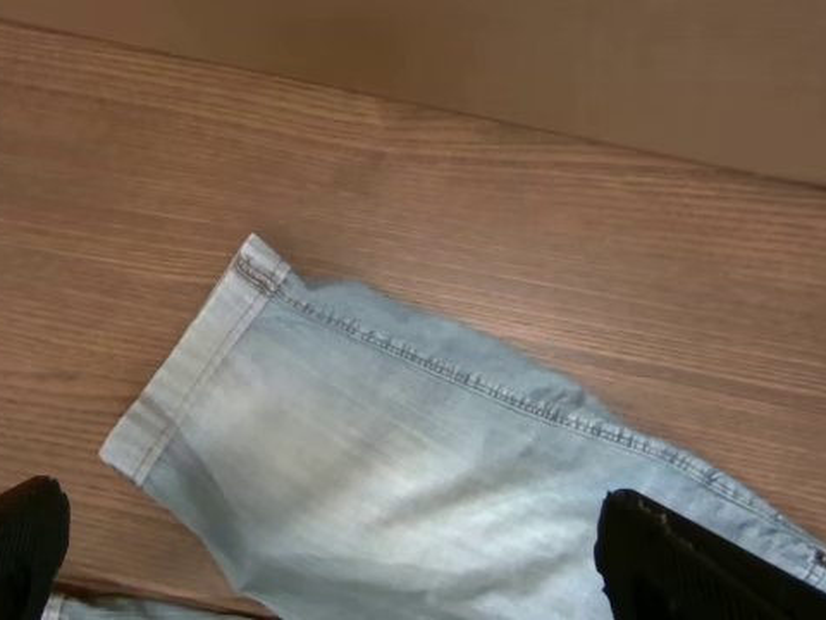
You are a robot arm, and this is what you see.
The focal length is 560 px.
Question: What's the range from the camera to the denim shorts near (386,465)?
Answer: about 15.1 in

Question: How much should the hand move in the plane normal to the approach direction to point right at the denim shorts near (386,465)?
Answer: right 1.4 in; down 7.5 in

